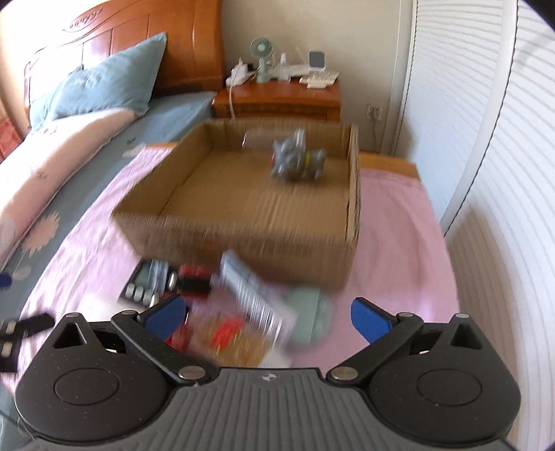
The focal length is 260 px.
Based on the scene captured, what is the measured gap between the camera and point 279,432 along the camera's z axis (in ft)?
0.13

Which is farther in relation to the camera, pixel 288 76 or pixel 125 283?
pixel 288 76

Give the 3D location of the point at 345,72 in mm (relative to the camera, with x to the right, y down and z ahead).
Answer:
(370, -795, 1015)

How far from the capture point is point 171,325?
4.44 inches

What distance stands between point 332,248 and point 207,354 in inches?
5.27

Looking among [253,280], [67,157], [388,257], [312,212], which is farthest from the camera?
[67,157]

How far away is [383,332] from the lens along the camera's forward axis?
94mm

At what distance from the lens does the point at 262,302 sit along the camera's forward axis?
0.20 metres

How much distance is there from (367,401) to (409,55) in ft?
4.31

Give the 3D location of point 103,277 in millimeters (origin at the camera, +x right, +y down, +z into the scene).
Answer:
(-216, 52, 289)

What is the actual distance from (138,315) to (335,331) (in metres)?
0.19

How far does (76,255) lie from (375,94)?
1338 mm

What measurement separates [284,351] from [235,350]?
56 millimetres

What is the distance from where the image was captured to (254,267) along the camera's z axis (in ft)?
0.80

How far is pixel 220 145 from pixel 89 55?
4.519 ft

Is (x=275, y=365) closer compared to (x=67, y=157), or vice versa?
(x=275, y=365)

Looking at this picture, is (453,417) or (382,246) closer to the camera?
(453,417)

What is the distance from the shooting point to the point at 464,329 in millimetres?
69

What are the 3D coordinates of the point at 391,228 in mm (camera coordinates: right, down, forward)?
(158, -13, 307)

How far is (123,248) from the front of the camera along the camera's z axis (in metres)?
0.32

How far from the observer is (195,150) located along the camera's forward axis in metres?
0.40

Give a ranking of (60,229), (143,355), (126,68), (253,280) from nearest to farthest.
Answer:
1. (143,355)
2. (253,280)
3. (60,229)
4. (126,68)

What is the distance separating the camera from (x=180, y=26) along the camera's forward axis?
0.81 meters
